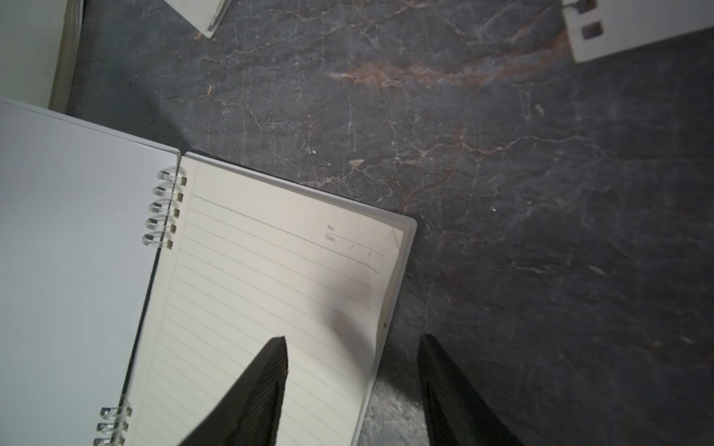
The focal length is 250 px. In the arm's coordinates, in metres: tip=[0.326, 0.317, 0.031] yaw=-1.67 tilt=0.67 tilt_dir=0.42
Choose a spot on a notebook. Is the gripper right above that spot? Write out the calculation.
Notebook: at (169, 259)
Going straight down, the gripper lands at: (368, 341)
Offset right in the picture ≈ -0.135 m
Offset up in the picture ≈ 0.031 m
Picture right, in the arm's axes = (cos(yaw), sin(yaw)) = (cos(-1.67), sin(-1.67)) = (-0.099, -0.995)
Picture up, in the arm's axes = (-sin(yaw), cos(yaw)) = (0.995, -0.099)
Move = offset right × picture right + offset up × picture up = -0.135 × (-0.099, -0.995) + 0.031 × (0.995, -0.099) = (0.044, 0.131) m
Target = tip + move = (0.326, 0.317) + (0.044, 0.131) = (0.370, 0.448) m
Distance to move = √(0.044² + 0.131²) = 0.138 m
Lined up (within 0.02 m)? 0.138 ≥ 0.02, so no
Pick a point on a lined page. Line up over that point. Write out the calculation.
Lined page: at (279, 264)
Going straight down, the gripper lands at: (368, 341)
Offset right in the picture ≈ -0.049 m
Offset up in the picture ≈ 0.031 m
Picture right, in the arm's axes = (cos(yaw), sin(yaw)) = (cos(-1.67), sin(-1.67)) = (-0.099, -0.995)
Picture up, in the arm's axes = (-sin(yaw), cos(yaw)) = (0.995, -0.099)
Move = offset right × picture right + offset up × picture up = -0.049 × (-0.099, -0.995) + 0.031 × (0.995, -0.099) = (0.036, 0.046) m
Target = tip + move = (0.326, 0.317) + (0.036, 0.046) = (0.362, 0.363) m
Distance to move = √(0.036² + 0.046²) = 0.058 m
Lined up before the move (within 0.02 m)? 0.058 ≥ 0.02, so no
